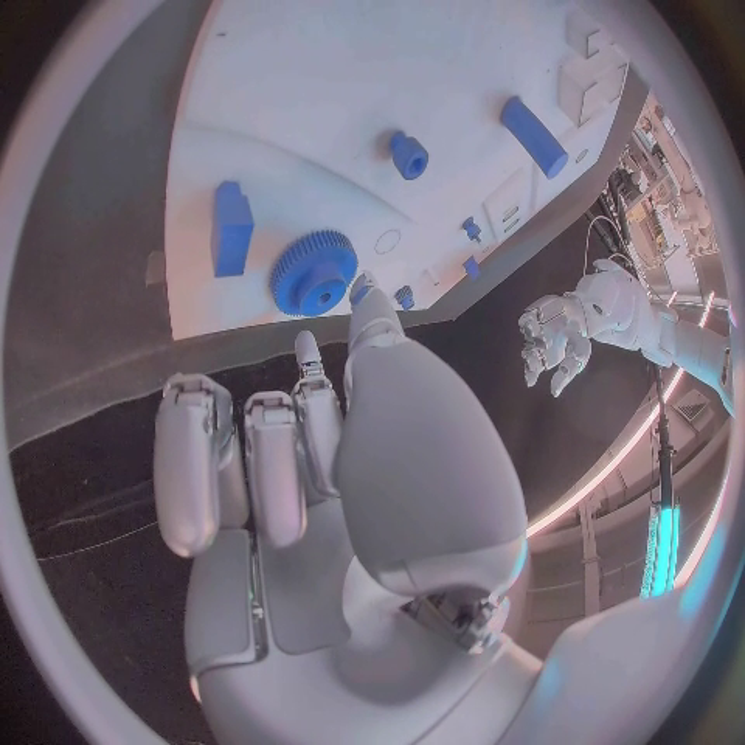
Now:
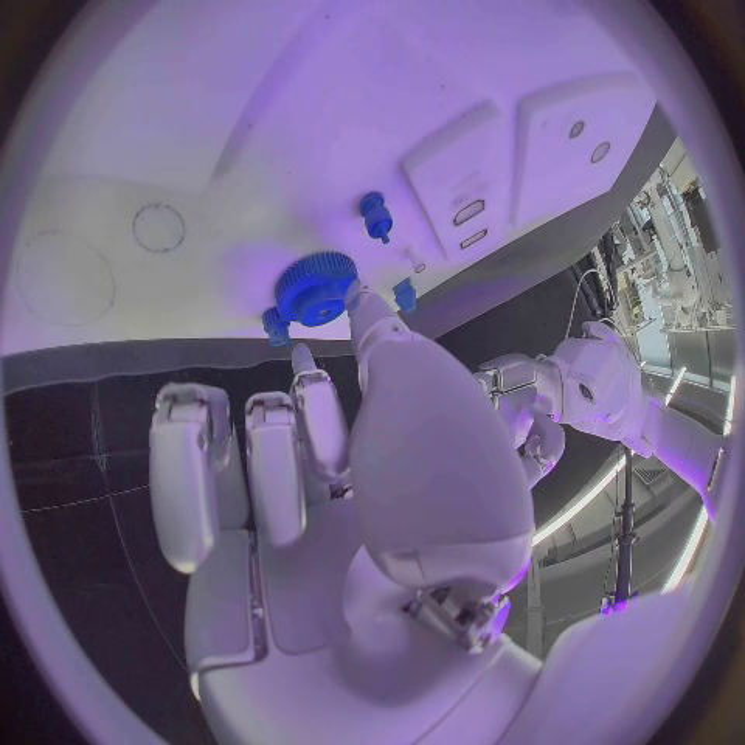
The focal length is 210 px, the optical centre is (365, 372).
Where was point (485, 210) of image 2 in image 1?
[519, 208]
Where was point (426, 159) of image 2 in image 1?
[496, 198]
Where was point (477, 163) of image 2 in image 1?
[516, 191]
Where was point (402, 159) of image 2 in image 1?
[486, 199]
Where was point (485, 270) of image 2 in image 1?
[518, 237]
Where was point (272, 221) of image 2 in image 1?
[431, 234]
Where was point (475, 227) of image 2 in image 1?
[514, 217]
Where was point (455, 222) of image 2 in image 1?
[504, 219]
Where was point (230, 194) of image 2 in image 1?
[424, 223]
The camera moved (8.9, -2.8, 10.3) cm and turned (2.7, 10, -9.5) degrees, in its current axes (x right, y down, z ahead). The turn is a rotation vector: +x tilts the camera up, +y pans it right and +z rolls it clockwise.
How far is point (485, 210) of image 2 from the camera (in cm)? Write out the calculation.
Match in image 1: (519, 208)
Lens distortion: too large to triangulate
Estimated depth ≈ 11.5 cm
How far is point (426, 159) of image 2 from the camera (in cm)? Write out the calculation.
Match in image 1: (496, 198)
Lens distortion: too large to triangulate
Estimated depth ≈ 7.5 cm
